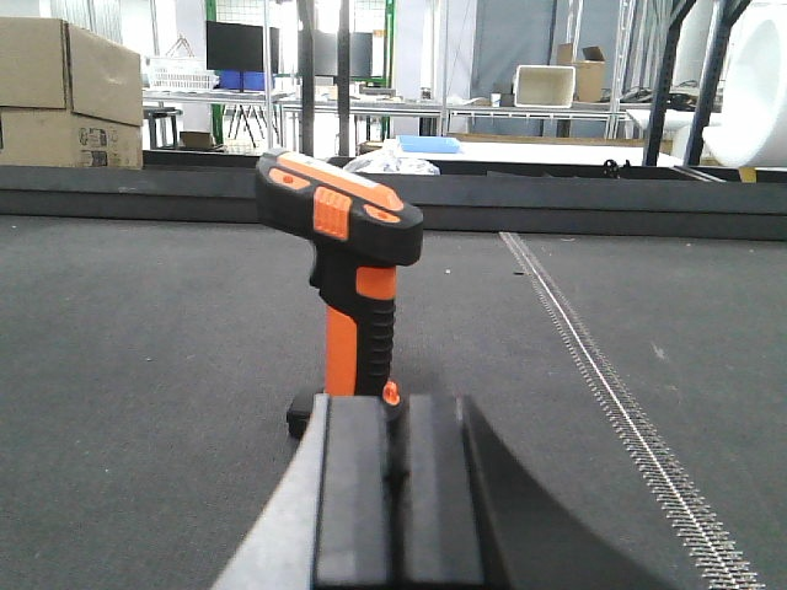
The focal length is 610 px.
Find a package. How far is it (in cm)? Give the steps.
Position in the image: (37, 135)
Opposite edges: (70, 166), (72, 114)
Size in the image = sqrt((72 - 70)**2 + (166 - 114)**2) = 52 px
Real size ~ 8.2 cm
Depth = focal length * real size / size in the image = 610 * 8.2 / 52 = 96.2 cm
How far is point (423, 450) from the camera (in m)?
0.10
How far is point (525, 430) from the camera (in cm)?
43.2
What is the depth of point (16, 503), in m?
0.34
